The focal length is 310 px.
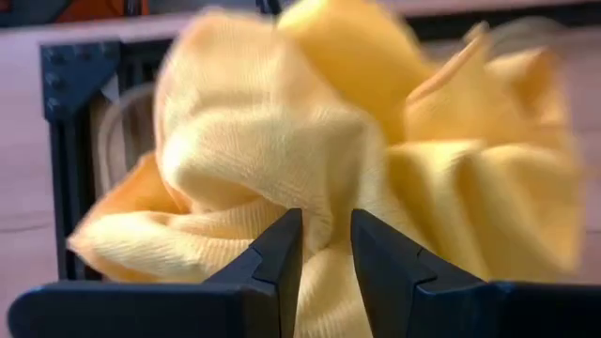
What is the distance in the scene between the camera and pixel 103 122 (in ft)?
0.797

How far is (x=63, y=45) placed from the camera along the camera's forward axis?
0.243 metres

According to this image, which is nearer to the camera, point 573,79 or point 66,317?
point 66,317

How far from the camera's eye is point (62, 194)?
23.5 centimetres

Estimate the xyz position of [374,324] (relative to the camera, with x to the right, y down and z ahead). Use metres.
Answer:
(0.020, 0.042, 0.083)

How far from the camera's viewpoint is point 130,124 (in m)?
0.243

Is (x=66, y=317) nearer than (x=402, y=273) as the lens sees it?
Yes

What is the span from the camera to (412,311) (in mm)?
60

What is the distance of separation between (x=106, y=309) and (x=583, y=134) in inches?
13.86

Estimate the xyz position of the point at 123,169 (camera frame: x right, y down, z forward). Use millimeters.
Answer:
(-143, -2, 241)

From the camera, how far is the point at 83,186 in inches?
9.30

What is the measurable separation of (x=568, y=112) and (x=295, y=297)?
30.5 cm

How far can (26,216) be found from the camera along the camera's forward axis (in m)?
0.237

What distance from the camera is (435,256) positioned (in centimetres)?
6.9

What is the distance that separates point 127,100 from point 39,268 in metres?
0.146

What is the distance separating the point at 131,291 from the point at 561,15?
36.4cm
